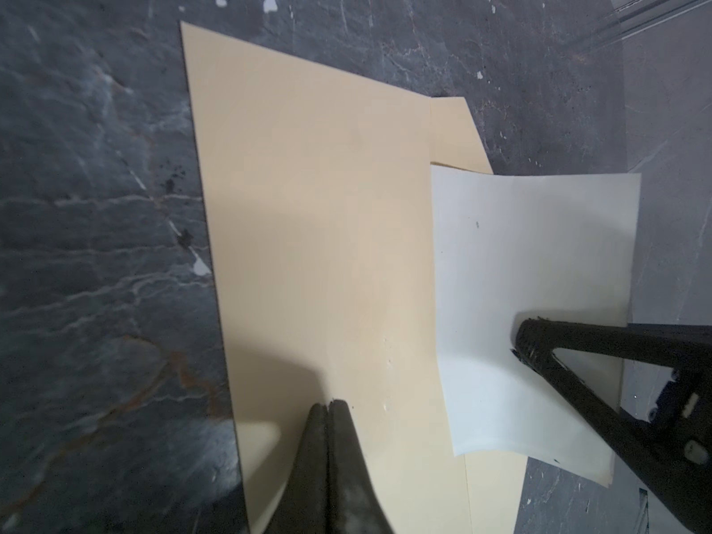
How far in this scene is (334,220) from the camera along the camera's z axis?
10.2 cm

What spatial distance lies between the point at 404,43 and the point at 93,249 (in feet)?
0.452

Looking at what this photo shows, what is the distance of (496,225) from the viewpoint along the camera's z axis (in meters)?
0.153

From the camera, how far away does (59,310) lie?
5.6 centimetres

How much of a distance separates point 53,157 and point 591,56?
0.505m

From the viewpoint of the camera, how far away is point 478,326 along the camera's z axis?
15.5 centimetres

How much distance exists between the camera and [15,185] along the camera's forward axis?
2.00 inches

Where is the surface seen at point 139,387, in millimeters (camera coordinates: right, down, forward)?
(-50, 26, 65)

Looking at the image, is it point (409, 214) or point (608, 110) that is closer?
point (409, 214)

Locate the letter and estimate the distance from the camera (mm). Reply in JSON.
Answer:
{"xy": [525, 277], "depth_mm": 152}

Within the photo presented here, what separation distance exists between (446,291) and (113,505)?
131 mm

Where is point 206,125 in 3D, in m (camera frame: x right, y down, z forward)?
(-0.040, -0.035, 0.074)

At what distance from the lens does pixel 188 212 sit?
72 millimetres

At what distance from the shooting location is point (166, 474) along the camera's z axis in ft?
0.228

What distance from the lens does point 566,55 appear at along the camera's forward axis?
0.297 meters

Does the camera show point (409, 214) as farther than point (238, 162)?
Yes

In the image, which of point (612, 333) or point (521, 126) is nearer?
point (612, 333)

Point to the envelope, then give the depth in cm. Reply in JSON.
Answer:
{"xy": [318, 231], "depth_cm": 9.8}

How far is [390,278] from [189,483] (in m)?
0.086
